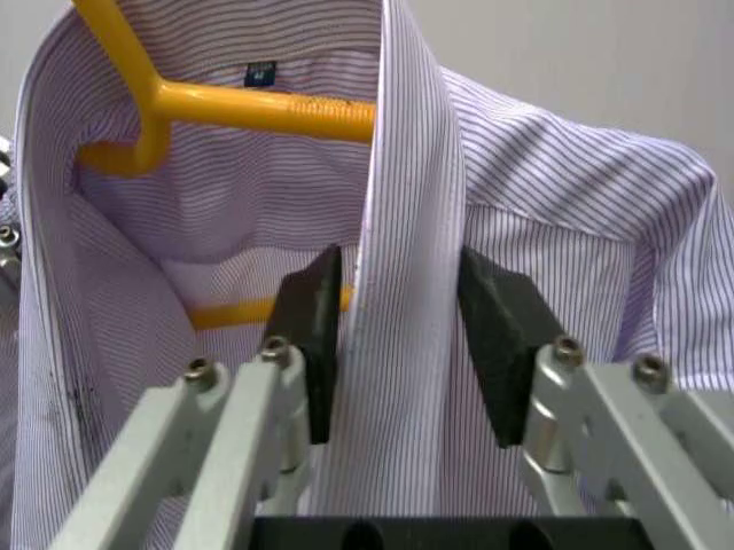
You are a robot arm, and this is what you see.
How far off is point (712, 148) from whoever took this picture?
approximately 0.409 meters
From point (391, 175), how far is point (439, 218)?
approximately 0.027 meters
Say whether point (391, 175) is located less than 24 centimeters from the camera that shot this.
yep
